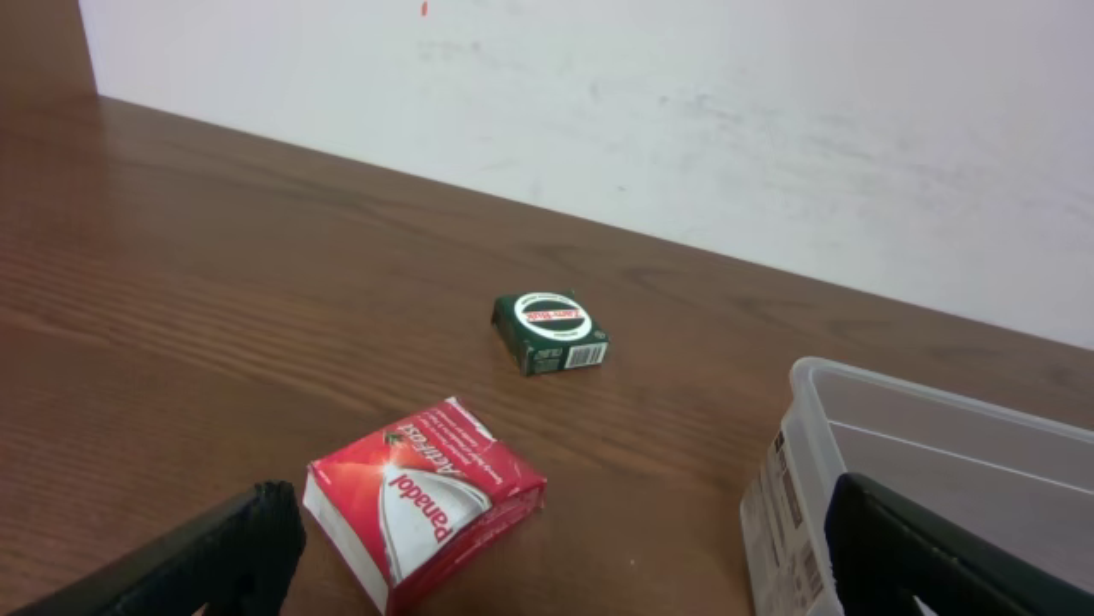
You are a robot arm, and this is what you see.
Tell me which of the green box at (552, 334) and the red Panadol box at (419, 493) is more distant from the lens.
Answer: the green box
